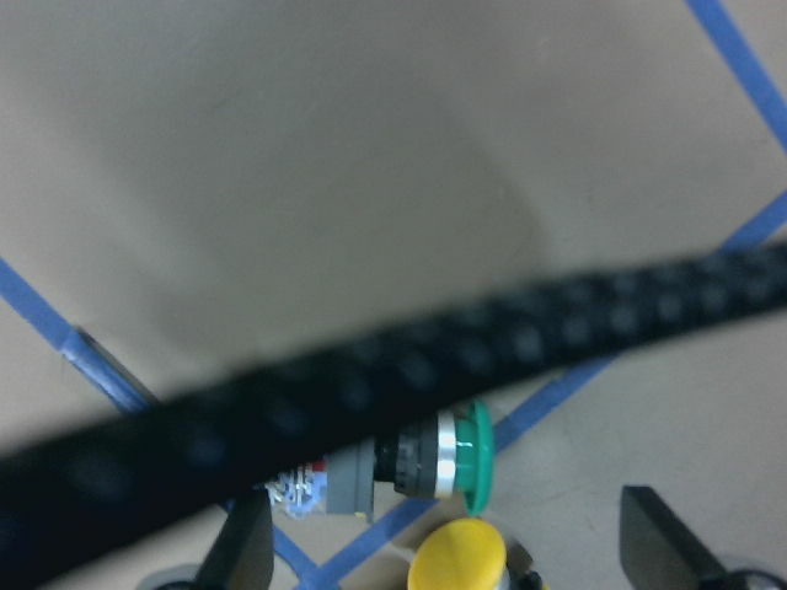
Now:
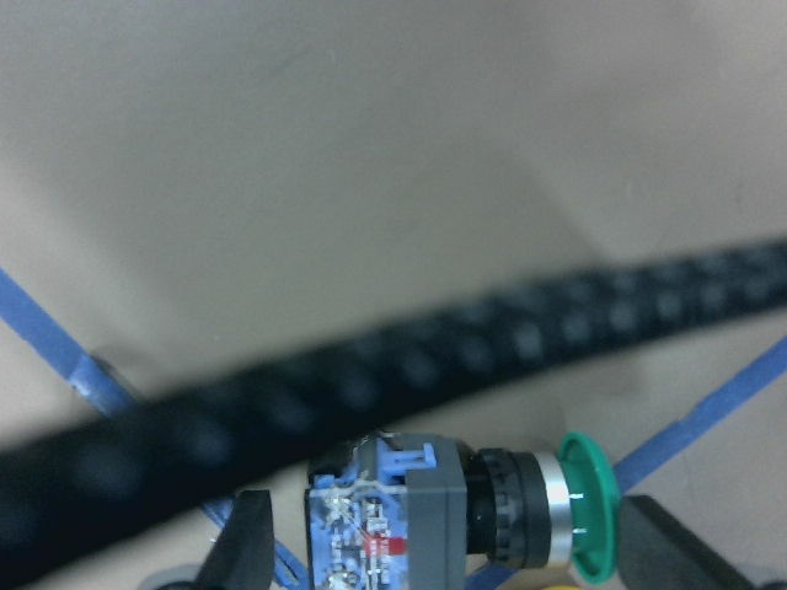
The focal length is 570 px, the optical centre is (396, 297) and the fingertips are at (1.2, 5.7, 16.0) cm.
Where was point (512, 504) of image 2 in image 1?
[410, 442]
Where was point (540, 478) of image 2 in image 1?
[435, 426]
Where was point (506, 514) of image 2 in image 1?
[405, 449]
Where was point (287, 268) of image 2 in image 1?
[230, 259]
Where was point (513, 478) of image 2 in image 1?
[414, 423]
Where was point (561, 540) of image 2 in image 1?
[445, 470]
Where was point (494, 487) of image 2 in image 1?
[399, 428]
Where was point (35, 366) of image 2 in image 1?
[32, 339]
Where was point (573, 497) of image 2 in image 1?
[460, 444]
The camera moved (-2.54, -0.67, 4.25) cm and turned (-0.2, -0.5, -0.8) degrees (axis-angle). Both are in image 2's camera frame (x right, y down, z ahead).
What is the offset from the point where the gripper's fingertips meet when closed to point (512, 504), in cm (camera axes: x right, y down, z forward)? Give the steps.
In image 1: (410, 442)
Lens distortion: small
Without the rotation = (410, 442) rotated by (0.2, 0.5, 0.8) degrees = (413, 440)
Disparity in x = 413 - 512 = -99 px
Pixels from centre = 413 - 396 = 17 px
Depth = (focal length × move right - pixels from centre × move ahead) / disparity = (570 × (-2.54) - 17 × 4.25) / (-99) = (-1447.8 - 72.25) / (-99) = -1520.05 / (-99) = 15.4 cm
Right of the camera = (x - centre x) × depth / focal length = (512 - 396) × 15.4 / 570 = 3.1 cm
Down from the camera = (y - centre y) × depth / focal length = (504 - 297) × 15.4 / 570 = 5.6 cm
Offset = (right, down, depth) - fingertips = (3.1, 5.6, 15.4) - (1.2, 5.7, 16.0) = (1.9, -0.1, -0.6) cm
Between the fingers? yes
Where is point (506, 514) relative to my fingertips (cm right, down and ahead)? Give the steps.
In image 1: (405, 449)
Lens distortion: small
Without the rotation = (405, 449) rotated by (0.2, 0.5, 0.8) degrees = (408, 447)
Disparity in x = 408 - 506 = -98 px
Pixels from centre = 408 - 396 = 12 px
Depth = (focal length × move right - pixels from centre × move ahead) / disparity = (570 × (-2.54) - 12 × 4.25) / (-98) = (-1447.8 - 51) / (-98) = -1498.8 / (-98) = 15.3 cm
Right of the camera = (x - centre x) × depth / focal length = (506 - 396) × 15.3 / 570 = 3.0 cm
Down from the camera = (y - centre y) × depth / focal length = (514 - 297) × 15.3 / 570 = 5.8 cm
Offset = (right, down, depth) - fingertips = (3.0, 5.8, 15.3) - (1.2, 5.7, 16.0) = (1.8, 0.1, -0.7) cm
Between the fingers? yes
